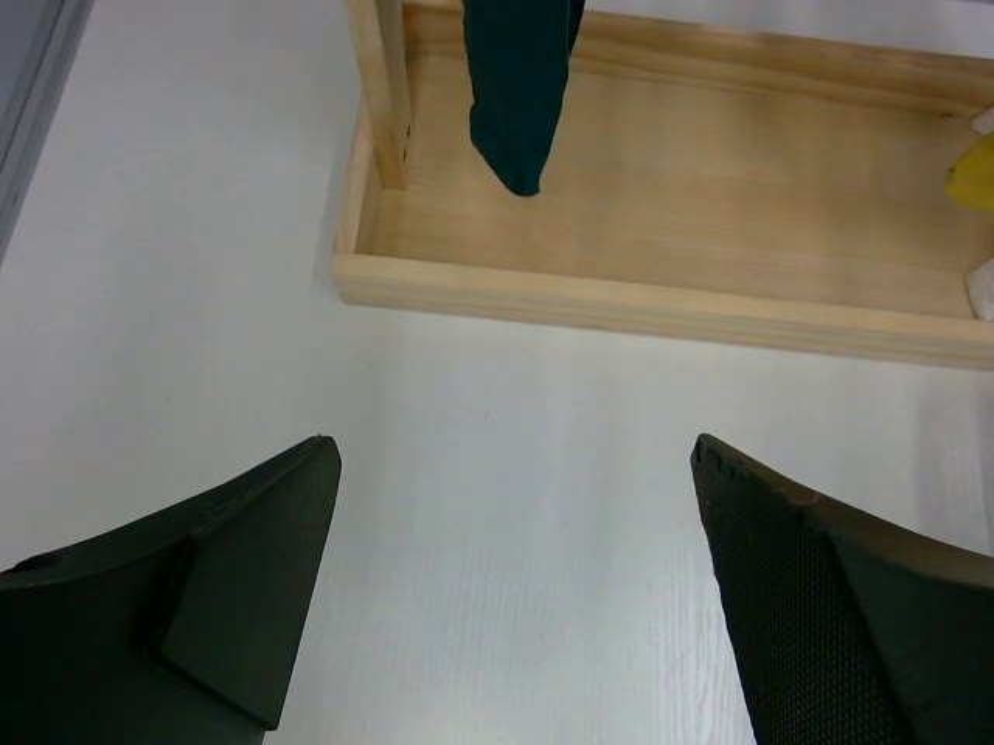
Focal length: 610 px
In a straight line, how far is the wooden post from the fingertips (m)? Just the number.
0.304
